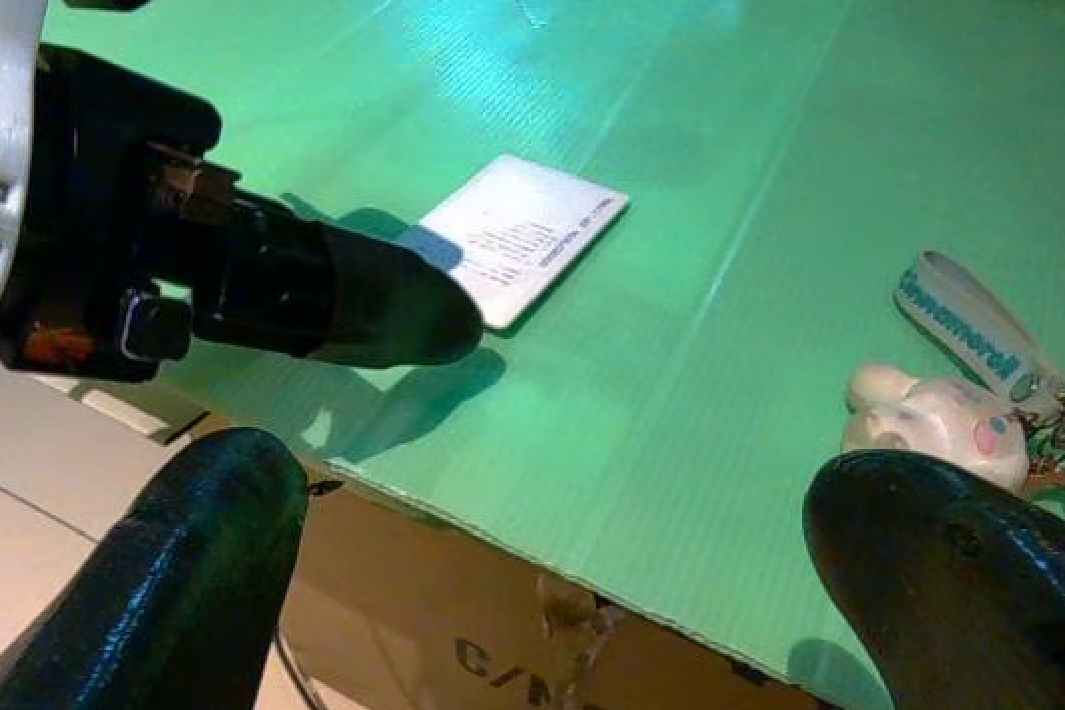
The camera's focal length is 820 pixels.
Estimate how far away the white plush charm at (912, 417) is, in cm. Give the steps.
Real span ≈ 4.1 cm
Edge pixels: (850, 403), (1026, 444)
Span in pixels = √((1026 - 850)² + (444 - 403)²) = 181 px
Depth = focal length · real span / span in pixels = 820 · 4.1 / 181 = 18.6 cm
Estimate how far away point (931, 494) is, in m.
0.082
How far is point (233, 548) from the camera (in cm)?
7.7
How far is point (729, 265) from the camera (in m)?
0.252
